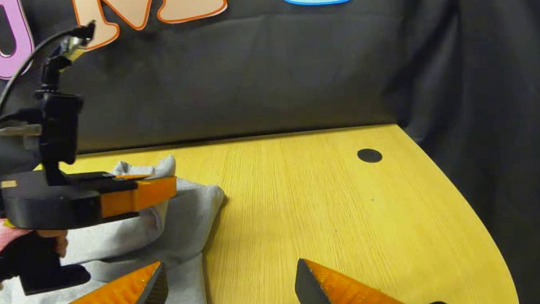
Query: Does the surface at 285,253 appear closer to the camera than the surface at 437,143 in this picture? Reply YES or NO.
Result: YES
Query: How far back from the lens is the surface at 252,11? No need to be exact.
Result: Maybe 47cm.
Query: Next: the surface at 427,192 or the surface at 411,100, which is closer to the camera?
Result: Closer: the surface at 427,192
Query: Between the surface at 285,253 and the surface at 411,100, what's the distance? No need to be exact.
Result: That's roughly 56cm.
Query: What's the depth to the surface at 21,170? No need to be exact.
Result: About 57cm.
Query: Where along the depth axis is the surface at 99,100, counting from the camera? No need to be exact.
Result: 53cm.
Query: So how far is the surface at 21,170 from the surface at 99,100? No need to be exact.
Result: Just about 47cm.
